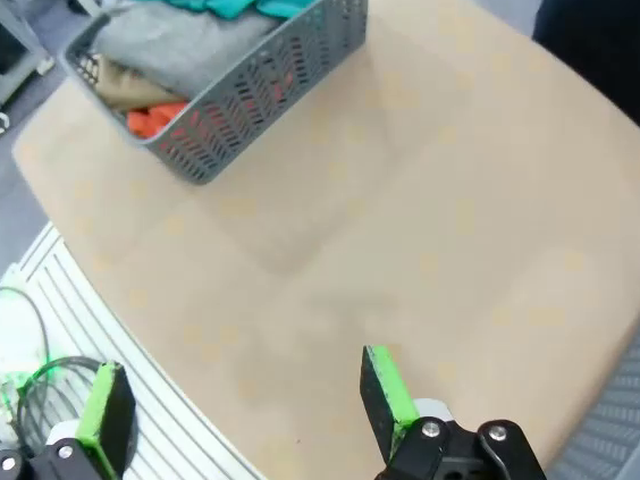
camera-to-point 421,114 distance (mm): 418
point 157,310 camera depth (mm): 402
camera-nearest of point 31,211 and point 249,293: point 249,293
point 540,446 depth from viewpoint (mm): 322
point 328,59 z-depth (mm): 415
